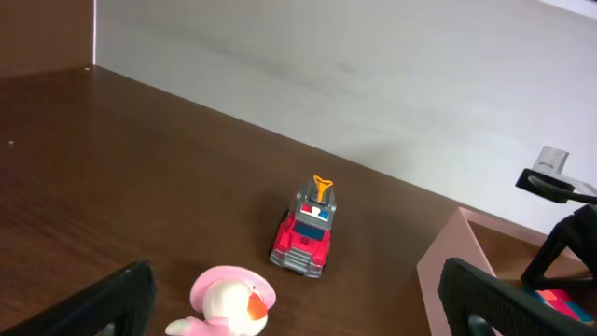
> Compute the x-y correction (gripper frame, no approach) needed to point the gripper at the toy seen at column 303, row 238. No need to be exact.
5 mm to the right, 130 mm down
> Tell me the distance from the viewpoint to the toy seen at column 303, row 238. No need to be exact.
312 mm
